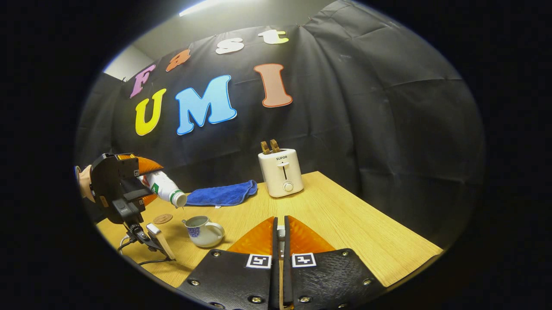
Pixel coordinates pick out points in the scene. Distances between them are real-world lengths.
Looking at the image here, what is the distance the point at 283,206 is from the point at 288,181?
0.317 feet

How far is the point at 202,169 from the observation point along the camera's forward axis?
2.138 feet

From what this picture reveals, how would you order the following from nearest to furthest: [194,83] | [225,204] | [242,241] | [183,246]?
[242,241] → [183,246] → [225,204] → [194,83]

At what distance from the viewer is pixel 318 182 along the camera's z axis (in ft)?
1.687

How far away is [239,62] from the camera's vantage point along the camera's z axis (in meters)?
0.612

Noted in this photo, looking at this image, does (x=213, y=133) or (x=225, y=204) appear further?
(x=213, y=133)

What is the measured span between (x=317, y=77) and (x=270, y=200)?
2.442ft

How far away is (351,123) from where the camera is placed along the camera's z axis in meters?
0.534

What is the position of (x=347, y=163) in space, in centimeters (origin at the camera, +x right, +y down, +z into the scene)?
(33.2, 2.4, 58.5)

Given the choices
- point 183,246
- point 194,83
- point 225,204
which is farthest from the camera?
point 194,83

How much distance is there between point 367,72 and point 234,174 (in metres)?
0.862

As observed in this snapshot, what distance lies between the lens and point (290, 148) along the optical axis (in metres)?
0.709

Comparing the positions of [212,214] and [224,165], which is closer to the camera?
[212,214]

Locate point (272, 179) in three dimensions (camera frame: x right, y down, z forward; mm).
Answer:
(-14, 77, 443)

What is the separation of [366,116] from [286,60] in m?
0.610

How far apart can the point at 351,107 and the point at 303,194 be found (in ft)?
1.552

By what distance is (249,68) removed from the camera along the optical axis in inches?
24.49

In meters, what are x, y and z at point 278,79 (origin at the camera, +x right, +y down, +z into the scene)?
(0.013, -0.502, 0.654)

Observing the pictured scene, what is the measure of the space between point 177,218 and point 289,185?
419 millimetres

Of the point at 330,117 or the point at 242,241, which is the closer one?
the point at 242,241

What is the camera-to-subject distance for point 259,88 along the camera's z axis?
0.644 metres

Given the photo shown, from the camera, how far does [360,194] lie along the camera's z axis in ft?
1.725

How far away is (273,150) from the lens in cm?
52.5
